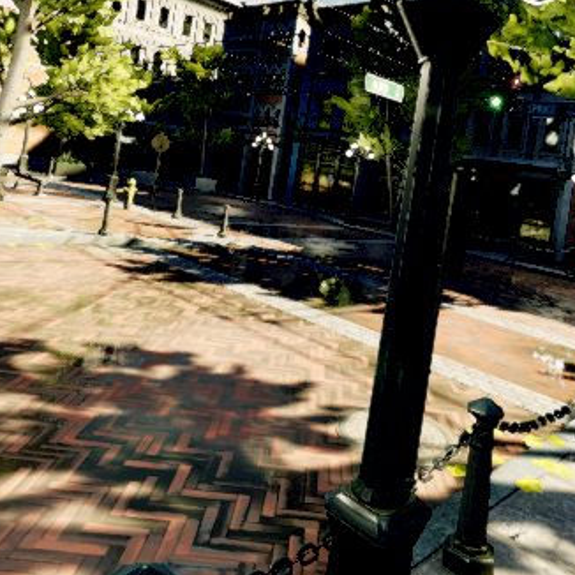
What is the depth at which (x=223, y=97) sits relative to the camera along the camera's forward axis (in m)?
30.0

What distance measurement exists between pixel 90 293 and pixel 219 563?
573 centimetres

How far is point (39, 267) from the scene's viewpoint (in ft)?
31.6

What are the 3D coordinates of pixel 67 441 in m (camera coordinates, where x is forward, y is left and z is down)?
(4.45, 1.47, 1.01)

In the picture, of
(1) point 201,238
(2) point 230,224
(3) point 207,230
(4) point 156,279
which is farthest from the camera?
(2) point 230,224

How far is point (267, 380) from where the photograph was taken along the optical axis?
5956mm

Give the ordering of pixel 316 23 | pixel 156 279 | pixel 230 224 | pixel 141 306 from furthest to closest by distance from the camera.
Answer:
pixel 316 23, pixel 230 224, pixel 156 279, pixel 141 306

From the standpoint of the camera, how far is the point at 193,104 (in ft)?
99.2

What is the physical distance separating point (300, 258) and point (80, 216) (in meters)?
5.88

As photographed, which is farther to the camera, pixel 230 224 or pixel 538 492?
pixel 230 224

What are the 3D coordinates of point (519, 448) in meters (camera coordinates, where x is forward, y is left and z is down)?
(4.99, -2.03, 1.36)

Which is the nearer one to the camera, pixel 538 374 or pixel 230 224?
pixel 538 374

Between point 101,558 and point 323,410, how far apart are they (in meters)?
2.41

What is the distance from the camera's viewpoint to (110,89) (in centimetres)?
1261

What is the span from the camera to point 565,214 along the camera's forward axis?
20.1m

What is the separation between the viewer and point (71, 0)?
39.5 ft

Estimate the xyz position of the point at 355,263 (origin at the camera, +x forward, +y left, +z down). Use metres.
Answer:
(14.11, -1.75, -0.66)

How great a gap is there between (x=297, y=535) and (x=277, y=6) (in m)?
34.6

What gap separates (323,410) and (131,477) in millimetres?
1850

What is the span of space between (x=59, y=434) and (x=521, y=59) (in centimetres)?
2315

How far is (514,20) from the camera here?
3.92 m

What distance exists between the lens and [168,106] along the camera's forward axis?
99.4 ft

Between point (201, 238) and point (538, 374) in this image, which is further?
point (201, 238)
